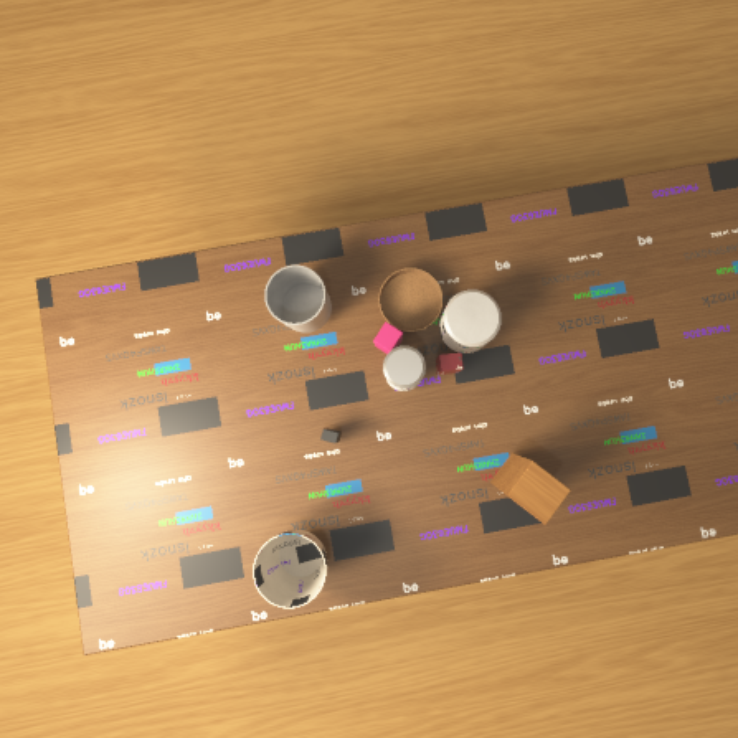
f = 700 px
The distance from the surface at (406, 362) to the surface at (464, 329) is 8.9cm.
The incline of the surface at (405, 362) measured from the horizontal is 0°.
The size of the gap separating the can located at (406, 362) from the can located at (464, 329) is 4.5cm.
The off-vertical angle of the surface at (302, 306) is 90°.
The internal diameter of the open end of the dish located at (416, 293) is 8.6cm.
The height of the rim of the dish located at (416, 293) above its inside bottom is 2.3cm.
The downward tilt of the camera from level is 86°.
